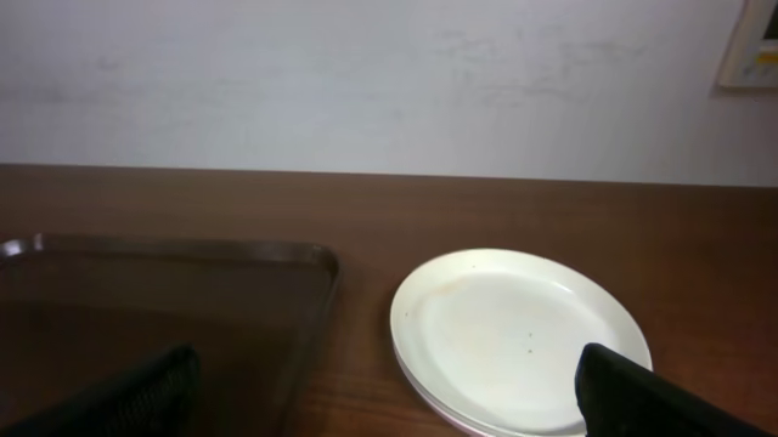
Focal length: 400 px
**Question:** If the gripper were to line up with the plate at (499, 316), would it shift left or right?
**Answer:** right

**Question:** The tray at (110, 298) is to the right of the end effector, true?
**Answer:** No

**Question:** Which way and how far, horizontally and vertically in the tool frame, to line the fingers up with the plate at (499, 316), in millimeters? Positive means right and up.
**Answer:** [97, -148]

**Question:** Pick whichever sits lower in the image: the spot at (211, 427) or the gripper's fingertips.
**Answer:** The spot at (211, 427)

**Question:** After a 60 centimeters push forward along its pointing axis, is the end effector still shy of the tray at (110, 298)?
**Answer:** No

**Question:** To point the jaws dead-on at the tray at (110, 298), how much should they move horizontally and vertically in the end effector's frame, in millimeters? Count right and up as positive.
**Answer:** [-270, -158]

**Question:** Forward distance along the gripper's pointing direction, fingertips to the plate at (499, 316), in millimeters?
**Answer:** 203

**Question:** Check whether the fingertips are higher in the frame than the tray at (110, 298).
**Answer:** No

